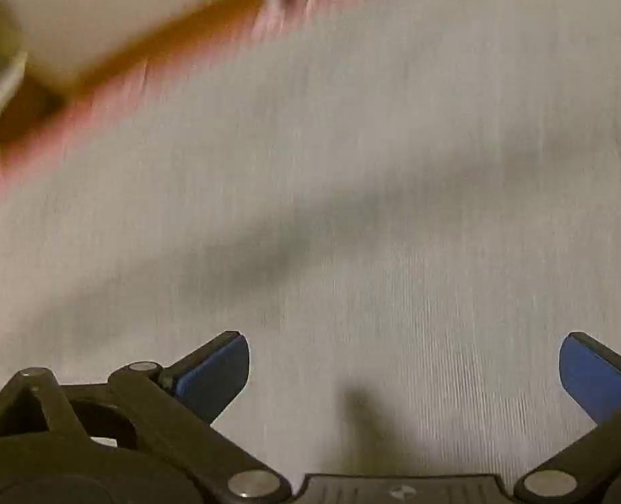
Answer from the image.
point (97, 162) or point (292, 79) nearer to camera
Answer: Point (292, 79)
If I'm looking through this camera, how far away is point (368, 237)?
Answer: 24.3 centimeters
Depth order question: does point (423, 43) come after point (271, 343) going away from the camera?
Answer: Yes
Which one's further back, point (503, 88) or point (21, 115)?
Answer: Point (21, 115)
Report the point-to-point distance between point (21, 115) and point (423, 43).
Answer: 201.1 centimeters
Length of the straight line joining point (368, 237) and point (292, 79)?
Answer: 15.9 centimeters
